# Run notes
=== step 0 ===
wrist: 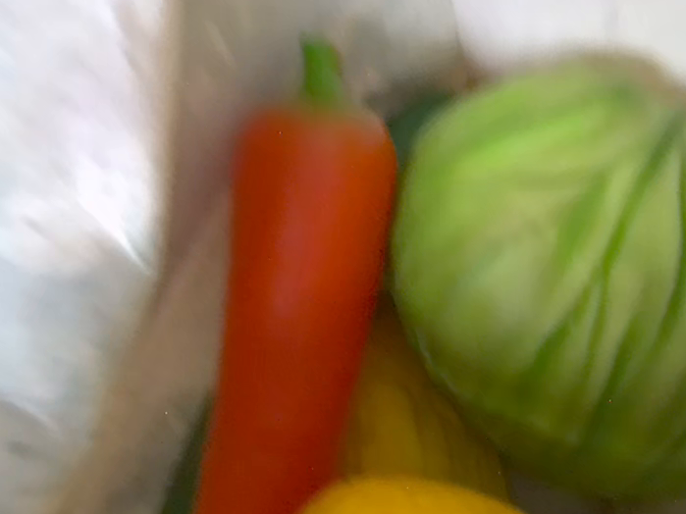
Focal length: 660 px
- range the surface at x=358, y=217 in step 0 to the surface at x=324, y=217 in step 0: 0.7cm
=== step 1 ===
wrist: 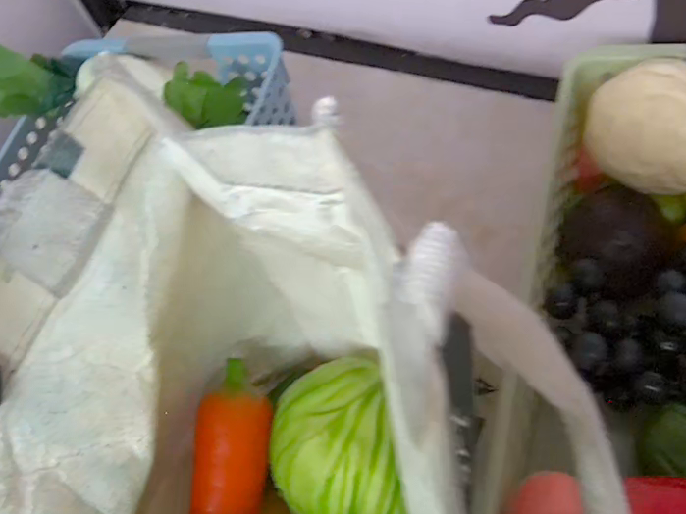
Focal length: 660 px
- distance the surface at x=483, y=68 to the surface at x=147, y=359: 38.8cm
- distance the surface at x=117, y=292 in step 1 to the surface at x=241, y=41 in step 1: 28.1cm
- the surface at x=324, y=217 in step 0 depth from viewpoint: 12.5cm
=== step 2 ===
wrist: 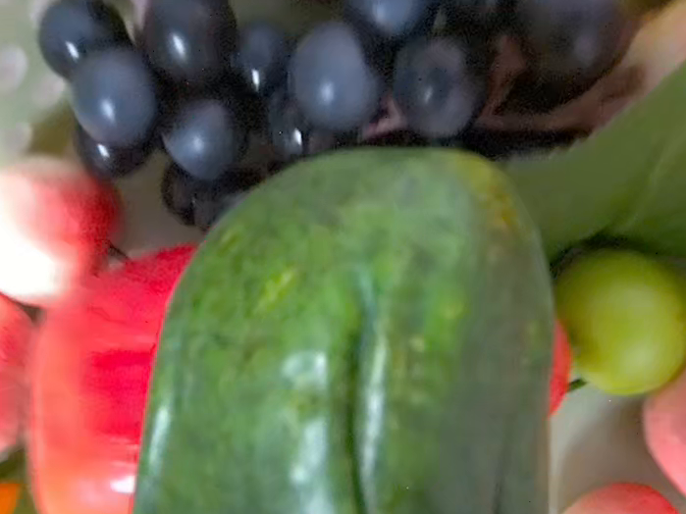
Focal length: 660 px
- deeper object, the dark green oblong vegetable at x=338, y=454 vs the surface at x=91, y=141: The surface at x=91, y=141
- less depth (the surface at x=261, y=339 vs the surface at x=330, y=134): The surface at x=261, y=339
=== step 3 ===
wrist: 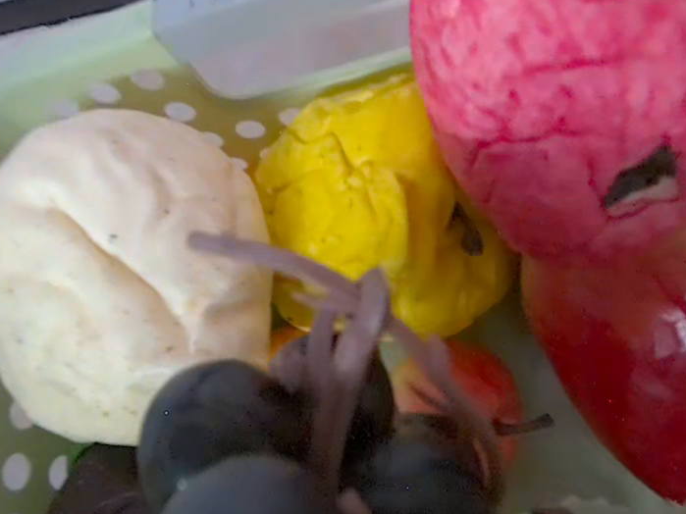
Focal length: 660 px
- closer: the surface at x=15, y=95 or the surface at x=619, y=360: The surface at x=619, y=360
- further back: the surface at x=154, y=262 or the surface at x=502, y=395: The surface at x=502, y=395
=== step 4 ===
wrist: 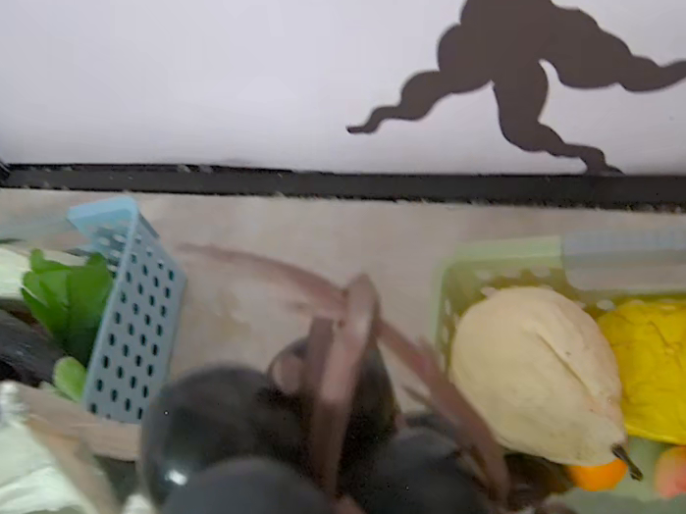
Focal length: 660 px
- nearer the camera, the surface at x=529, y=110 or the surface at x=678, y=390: The surface at x=678, y=390
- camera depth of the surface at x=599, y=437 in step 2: 16.1cm
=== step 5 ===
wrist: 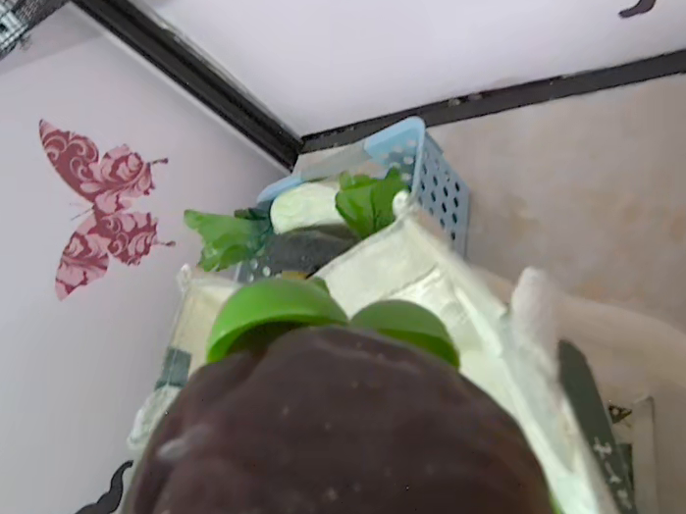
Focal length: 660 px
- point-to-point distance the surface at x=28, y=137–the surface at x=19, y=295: 15.2cm
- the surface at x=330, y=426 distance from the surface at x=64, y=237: 68.4cm
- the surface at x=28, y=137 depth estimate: 67.4cm
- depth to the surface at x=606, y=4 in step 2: 11.5cm
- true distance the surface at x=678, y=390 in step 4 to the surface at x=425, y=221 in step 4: 21.1cm
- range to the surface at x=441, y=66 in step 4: 44.2cm
